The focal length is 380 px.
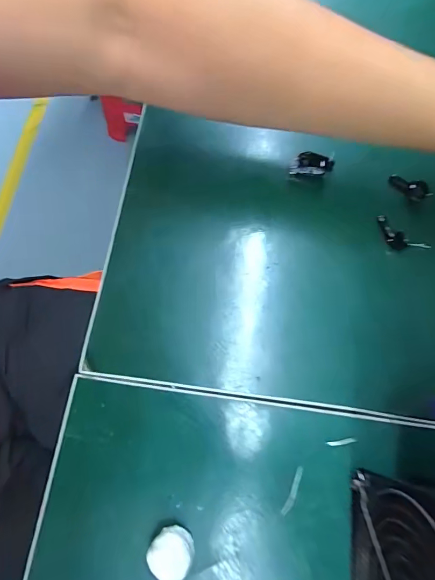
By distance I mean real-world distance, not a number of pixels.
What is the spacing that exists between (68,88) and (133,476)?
0.245m

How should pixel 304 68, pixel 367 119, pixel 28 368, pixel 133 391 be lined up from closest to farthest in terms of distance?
pixel 304 68 → pixel 367 119 → pixel 133 391 → pixel 28 368

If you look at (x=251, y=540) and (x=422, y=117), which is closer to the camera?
(x=422, y=117)

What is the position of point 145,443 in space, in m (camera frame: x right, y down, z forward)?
(-0.047, 0.098, 0.257)

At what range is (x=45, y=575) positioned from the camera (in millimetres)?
237

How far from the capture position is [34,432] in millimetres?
393

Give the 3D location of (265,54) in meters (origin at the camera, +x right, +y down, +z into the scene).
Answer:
(0.027, -0.135, 0.206)

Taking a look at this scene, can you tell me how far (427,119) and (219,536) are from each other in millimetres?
280

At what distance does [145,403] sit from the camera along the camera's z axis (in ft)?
0.862

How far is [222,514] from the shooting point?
0.246 m

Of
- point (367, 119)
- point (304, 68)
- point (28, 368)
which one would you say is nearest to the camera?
point (304, 68)

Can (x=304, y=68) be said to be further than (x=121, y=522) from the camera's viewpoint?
No

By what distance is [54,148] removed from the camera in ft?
4.384

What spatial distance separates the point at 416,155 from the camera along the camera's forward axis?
1.015 feet

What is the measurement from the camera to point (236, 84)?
0.223m

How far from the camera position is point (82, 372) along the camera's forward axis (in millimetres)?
265

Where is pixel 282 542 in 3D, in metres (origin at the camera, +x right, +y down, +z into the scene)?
(0.038, 0.149, 0.242)

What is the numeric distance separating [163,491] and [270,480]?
0.222 ft

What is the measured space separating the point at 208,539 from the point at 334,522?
77 millimetres

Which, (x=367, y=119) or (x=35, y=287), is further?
(x=35, y=287)

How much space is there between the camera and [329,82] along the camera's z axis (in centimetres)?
21.6

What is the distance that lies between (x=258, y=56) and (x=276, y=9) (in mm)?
24

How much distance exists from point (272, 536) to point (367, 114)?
0.867 feet
